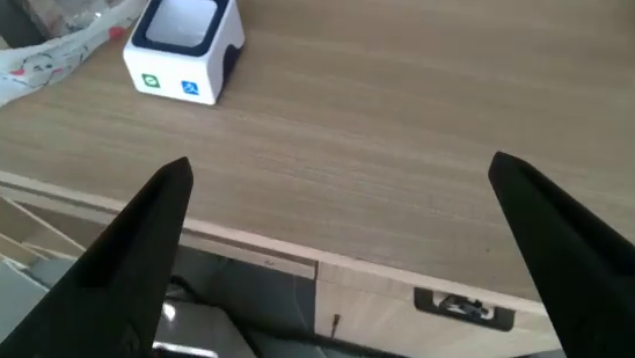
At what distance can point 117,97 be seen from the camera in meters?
0.43

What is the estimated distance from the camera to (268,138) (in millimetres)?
412

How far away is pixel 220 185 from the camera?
381mm

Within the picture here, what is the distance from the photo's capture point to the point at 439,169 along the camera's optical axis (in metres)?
0.41

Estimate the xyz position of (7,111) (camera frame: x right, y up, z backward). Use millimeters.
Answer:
(-347, 75, -414)

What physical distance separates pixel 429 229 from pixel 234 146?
0.22 meters

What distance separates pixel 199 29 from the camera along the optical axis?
40.1cm

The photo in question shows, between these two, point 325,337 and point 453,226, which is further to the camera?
point 325,337

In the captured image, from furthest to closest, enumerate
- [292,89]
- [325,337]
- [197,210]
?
[325,337] → [292,89] → [197,210]

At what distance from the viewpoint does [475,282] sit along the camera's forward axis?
0.35 meters

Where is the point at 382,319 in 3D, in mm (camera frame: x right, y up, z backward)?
(118, -252, -679)

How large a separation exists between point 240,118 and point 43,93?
0.765 feet

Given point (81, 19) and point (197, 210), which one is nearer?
point (197, 210)

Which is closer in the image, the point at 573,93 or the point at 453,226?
the point at 453,226

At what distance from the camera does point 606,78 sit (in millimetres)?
488

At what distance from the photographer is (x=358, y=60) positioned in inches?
18.88

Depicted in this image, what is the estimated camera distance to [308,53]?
481mm

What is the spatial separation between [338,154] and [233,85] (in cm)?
15.4

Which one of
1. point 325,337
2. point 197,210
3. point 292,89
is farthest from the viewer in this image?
point 325,337

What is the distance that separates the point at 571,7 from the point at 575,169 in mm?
284

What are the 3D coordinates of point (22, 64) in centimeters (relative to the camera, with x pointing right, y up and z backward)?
(-29.9, 11.6, -37.6)

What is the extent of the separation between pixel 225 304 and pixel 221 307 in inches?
0.50

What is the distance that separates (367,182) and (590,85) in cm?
32.5
